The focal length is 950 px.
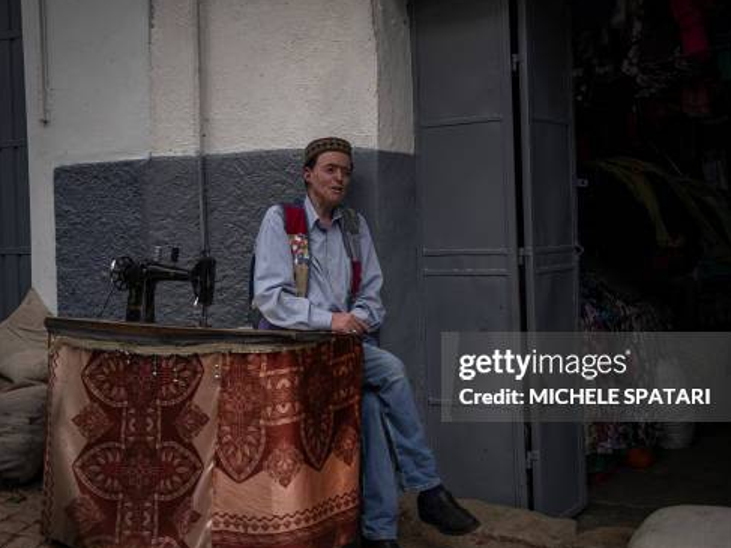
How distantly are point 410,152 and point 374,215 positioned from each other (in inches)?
19.5

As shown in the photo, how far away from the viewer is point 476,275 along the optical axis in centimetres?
515

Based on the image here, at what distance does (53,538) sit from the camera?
14.7ft

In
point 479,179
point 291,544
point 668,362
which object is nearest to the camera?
point 291,544

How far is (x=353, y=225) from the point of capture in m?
4.63

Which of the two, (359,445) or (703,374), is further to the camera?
(703,374)

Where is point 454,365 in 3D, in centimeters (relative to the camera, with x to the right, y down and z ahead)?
(48, 50, 523)

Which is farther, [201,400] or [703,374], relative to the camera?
[703,374]

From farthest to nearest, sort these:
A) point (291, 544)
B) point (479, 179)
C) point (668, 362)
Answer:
point (668, 362) → point (479, 179) → point (291, 544)

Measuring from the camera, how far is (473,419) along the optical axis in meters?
5.21

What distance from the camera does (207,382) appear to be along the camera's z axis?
13.4 ft

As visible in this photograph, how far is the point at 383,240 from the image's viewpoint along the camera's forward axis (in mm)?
5001

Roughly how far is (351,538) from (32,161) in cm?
347

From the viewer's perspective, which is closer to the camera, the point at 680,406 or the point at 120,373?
the point at 120,373

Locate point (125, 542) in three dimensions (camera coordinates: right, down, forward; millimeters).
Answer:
(-1072, 1199, 4245)

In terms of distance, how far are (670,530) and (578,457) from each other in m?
1.40

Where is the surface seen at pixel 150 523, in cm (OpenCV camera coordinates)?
(-95, 110, 420)

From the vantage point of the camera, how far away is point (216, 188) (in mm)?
5526

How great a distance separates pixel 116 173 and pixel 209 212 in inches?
29.9

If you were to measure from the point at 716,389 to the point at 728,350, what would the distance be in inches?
14.3

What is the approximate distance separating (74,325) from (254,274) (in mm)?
881

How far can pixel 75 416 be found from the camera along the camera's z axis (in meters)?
4.37

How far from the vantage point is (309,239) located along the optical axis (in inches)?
177
